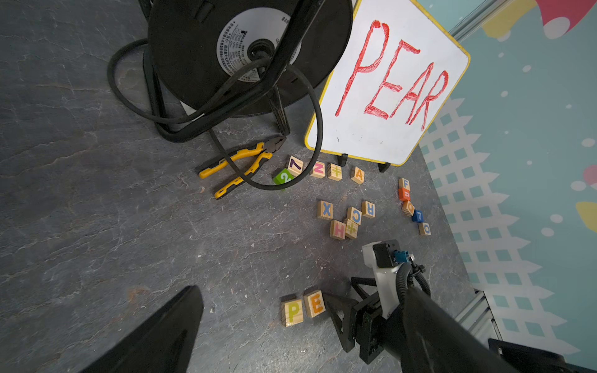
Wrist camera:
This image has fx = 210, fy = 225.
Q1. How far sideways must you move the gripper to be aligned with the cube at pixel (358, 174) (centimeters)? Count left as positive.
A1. -13.6

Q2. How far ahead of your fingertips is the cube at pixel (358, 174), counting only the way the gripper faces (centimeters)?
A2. 38.7

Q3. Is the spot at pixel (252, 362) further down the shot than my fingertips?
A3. yes

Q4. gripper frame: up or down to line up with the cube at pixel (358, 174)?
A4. down

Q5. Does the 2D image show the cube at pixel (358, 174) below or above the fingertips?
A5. above

